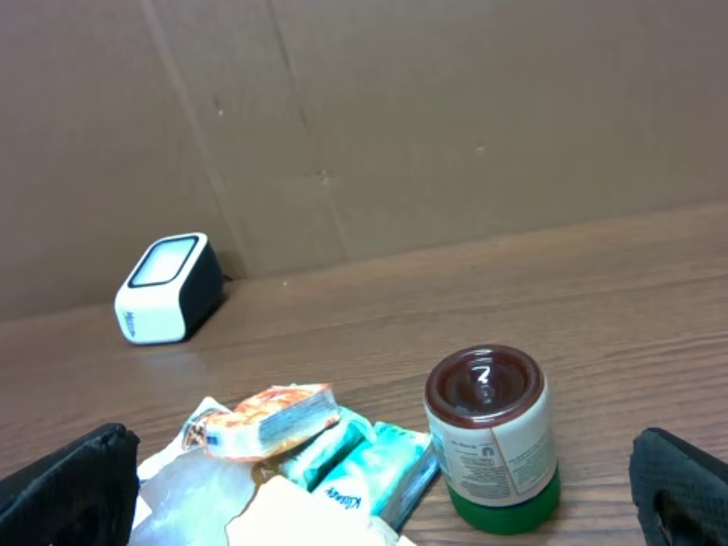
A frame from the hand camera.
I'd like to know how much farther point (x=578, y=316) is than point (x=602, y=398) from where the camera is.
By about 0.090 m.
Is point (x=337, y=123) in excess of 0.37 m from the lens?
Yes.
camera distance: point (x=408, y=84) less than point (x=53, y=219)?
Yes.
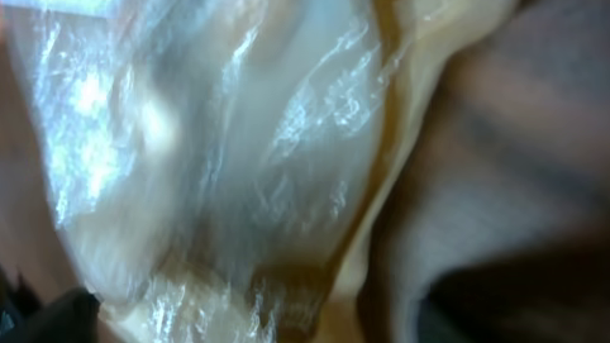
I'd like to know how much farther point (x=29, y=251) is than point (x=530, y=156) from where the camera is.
By about 0.238 m.
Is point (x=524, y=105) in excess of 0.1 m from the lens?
No.
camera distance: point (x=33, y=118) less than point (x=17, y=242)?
Yes.
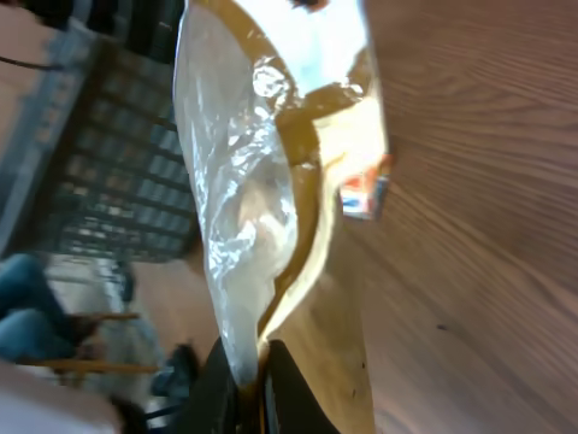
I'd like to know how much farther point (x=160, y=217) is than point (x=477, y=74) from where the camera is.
By about 0.155 m.
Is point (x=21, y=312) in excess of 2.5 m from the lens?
No.
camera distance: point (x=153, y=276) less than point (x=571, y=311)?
No.
